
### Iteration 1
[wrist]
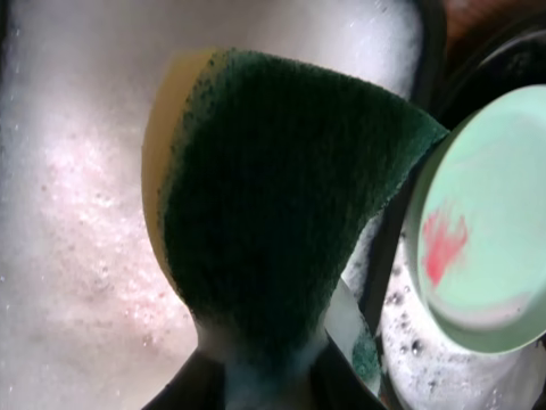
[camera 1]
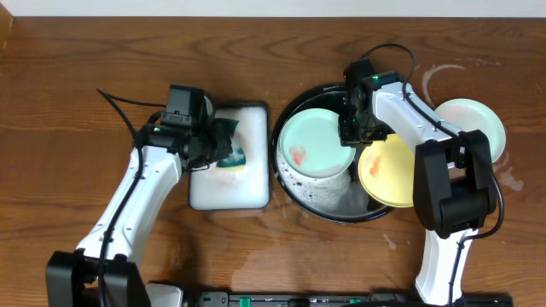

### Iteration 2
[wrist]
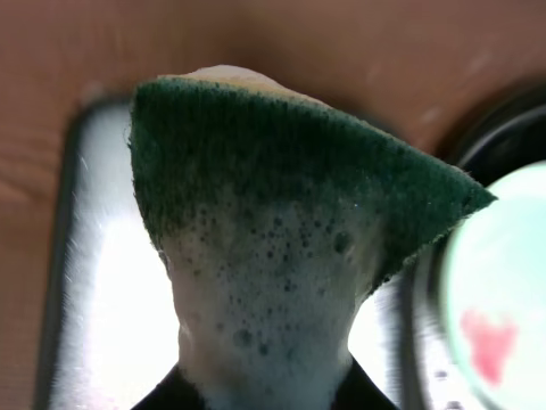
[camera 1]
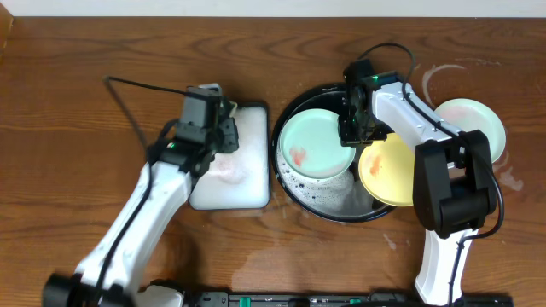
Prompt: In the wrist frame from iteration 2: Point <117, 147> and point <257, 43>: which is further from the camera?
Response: Point <257, 43>

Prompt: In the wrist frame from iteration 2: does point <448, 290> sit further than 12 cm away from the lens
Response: Yes


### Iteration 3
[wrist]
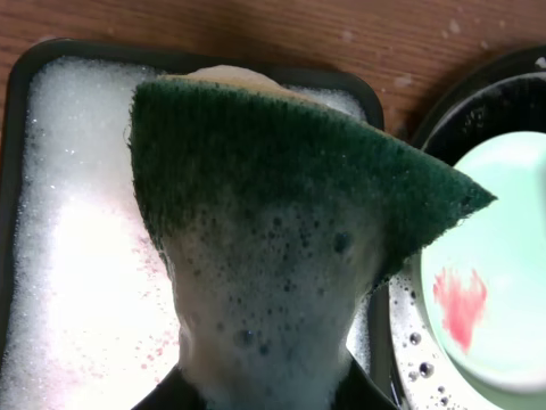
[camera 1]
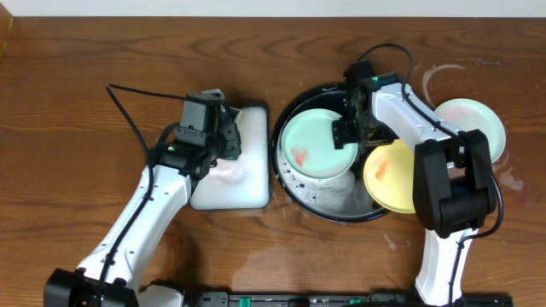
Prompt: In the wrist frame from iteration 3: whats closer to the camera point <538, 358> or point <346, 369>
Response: Point <346, 369>

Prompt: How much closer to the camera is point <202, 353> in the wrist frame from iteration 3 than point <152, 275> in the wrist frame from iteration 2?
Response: 13.7 cm

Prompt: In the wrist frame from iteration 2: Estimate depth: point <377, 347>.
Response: 20.8 cm

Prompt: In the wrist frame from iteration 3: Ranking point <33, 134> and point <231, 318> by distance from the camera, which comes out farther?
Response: Point <33, 134>

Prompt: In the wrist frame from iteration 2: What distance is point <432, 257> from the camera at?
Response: 24.1 cm

